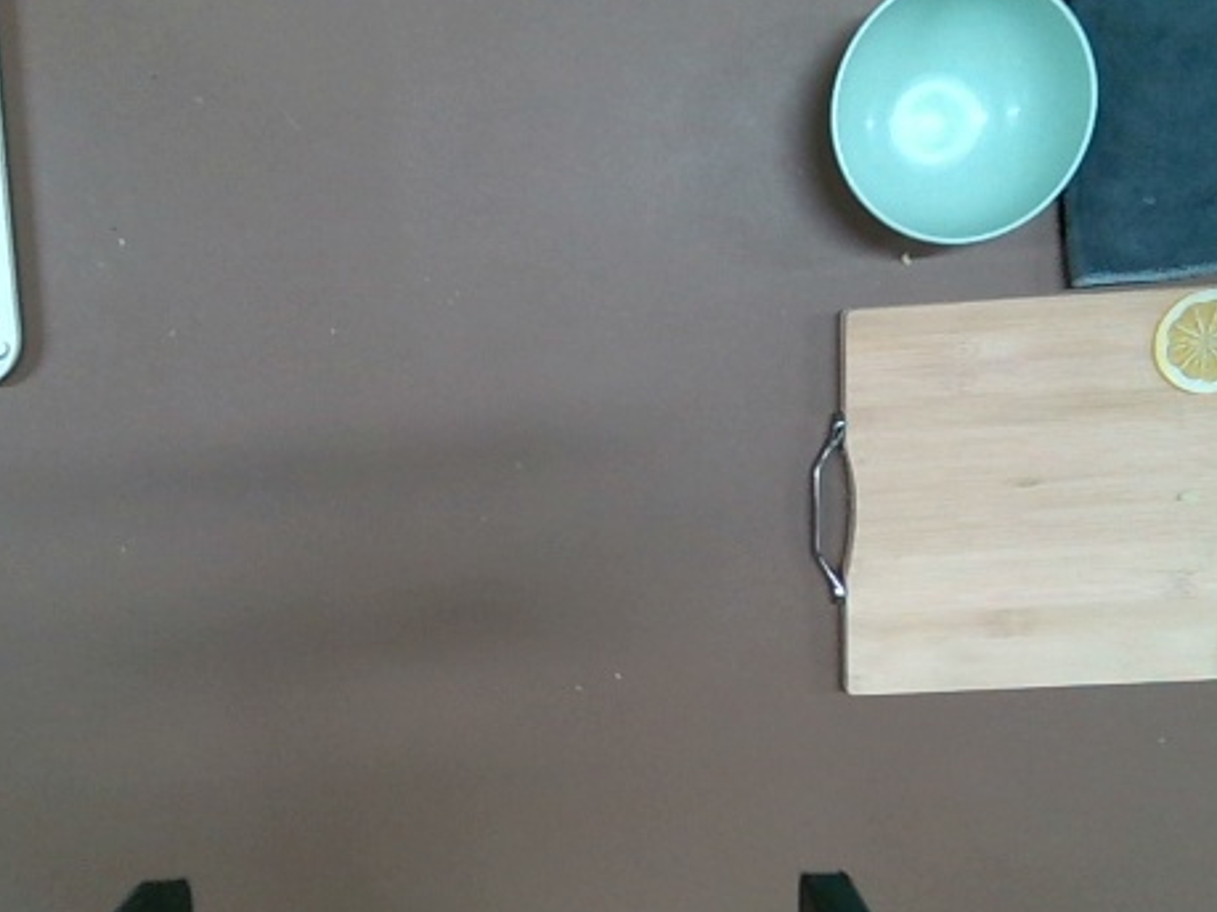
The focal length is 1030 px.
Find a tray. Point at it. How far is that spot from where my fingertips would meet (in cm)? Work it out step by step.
Where the fingertips would meet: pixel (500, 892), depth ≈ 16.4 cm
Tray: pixel (1053, 507), depth ≈ 60.4 cm
Ahead = object depth − fingertip depth = 60.4 − 16.4 = 44.0 cm
Right of the fingertips ≈ 29.8 cm
Down from the fingertips ≈ -6.6 cm
Total distance = √(ahead² + right² + down²) = √(44.0² + 29.8² + (-6.6)²) = 53.5 cm
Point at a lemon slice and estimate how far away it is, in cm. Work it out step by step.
Pixel: (1207, 343)
Edges: (1207, 290), (1207, 391)
Apparent span = 391 − 290 = 101 px
True span ≈ 5.7 cm
Distance = focal length × true span ÷ apparent span = 1030 × 5.7 ÷ 101 = 58.1 cm
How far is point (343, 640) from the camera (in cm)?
65.4
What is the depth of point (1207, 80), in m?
0.554
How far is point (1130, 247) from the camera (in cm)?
57.5
